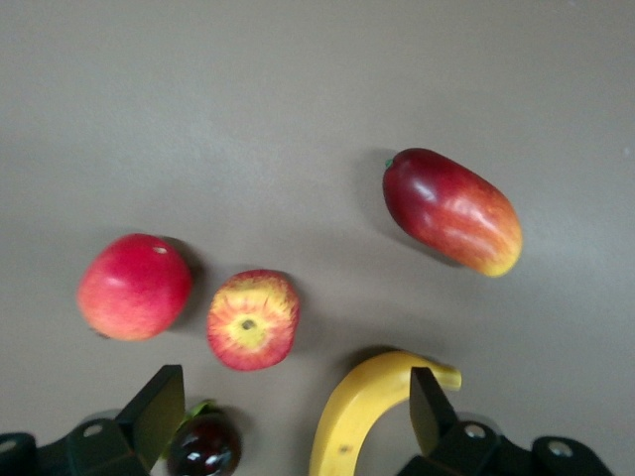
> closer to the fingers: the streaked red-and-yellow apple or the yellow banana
The streaked red-and-yellow apple.
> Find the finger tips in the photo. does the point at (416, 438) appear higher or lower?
Lower.
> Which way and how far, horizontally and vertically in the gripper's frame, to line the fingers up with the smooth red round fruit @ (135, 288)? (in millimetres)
Left 117 millimeters, then up 22 millimeters.
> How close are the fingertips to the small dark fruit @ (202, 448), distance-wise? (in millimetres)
183 millimeters.
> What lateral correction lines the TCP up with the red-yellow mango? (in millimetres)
Right 102 millimeters.
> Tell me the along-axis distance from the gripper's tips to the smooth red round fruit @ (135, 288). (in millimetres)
101 millimeters.
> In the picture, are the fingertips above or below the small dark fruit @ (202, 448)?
Above.
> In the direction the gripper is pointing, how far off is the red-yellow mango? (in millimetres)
111 millimeters.
